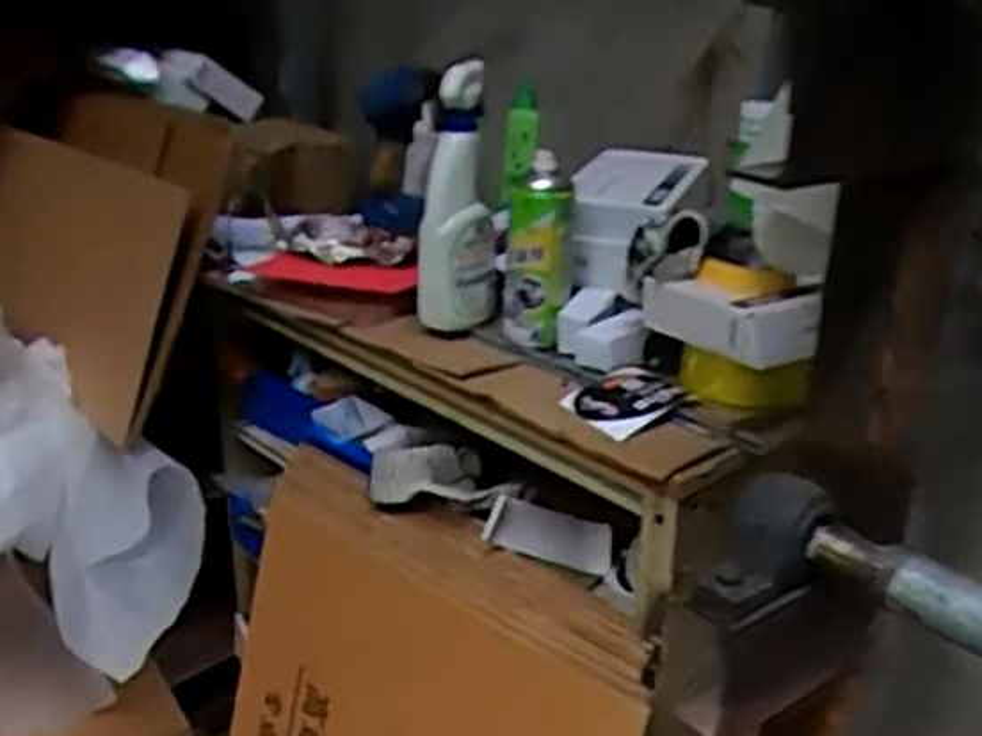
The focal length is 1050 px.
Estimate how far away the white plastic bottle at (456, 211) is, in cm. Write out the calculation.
Opposite edges: (456, 61), (456, 333)
Actual size ≈ 27.5 cm
Size in the image = 333 − 61 = 272 px
Depth = focal length × actual size ÷ size in the image = 1050 × 27.5 ÷ 272 = 106.2 cm
